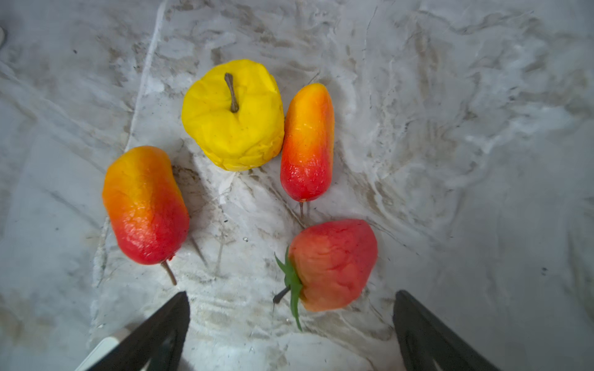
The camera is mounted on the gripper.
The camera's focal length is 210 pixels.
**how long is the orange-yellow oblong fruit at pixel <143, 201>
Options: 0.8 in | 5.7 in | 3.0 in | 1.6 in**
3.0 in

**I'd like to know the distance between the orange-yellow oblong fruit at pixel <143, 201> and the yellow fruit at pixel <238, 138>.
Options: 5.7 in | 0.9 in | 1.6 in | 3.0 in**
3.0 in

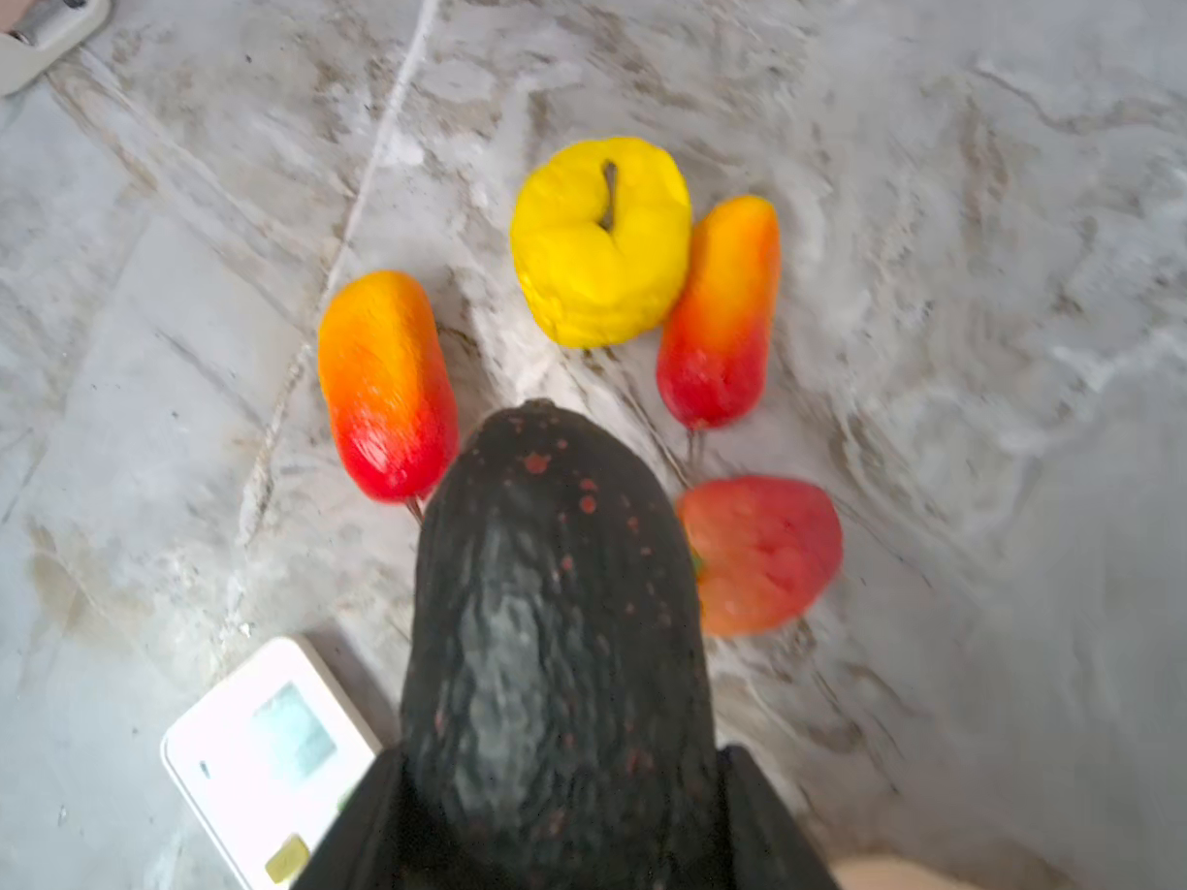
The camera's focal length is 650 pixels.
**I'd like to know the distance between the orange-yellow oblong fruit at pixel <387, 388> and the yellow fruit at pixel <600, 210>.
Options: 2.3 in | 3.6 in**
3.6 in

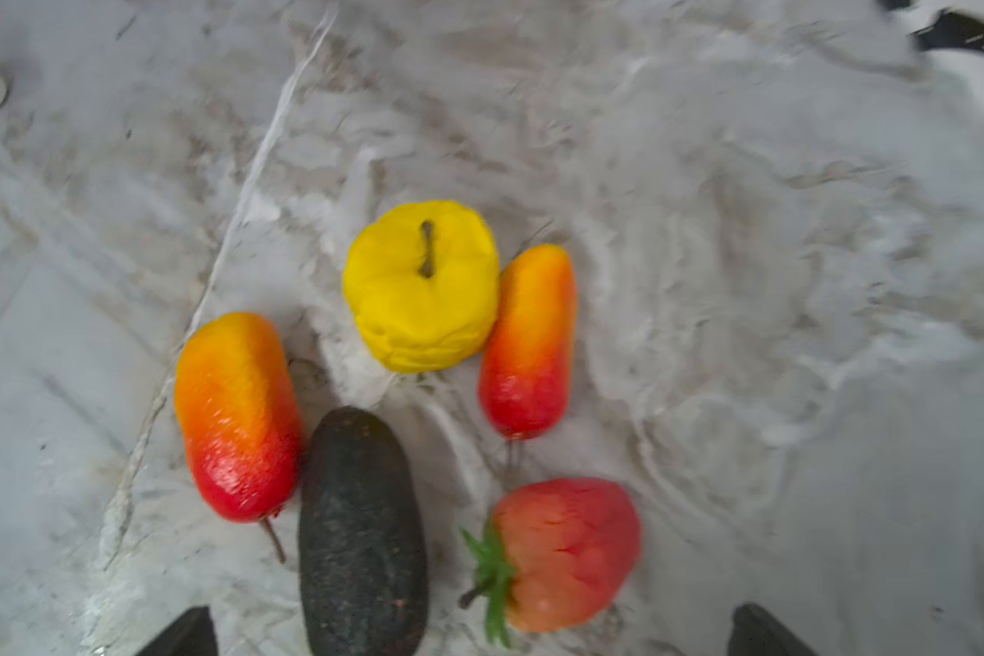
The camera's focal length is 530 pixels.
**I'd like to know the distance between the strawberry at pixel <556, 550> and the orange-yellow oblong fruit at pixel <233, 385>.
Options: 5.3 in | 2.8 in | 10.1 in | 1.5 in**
5.3 in

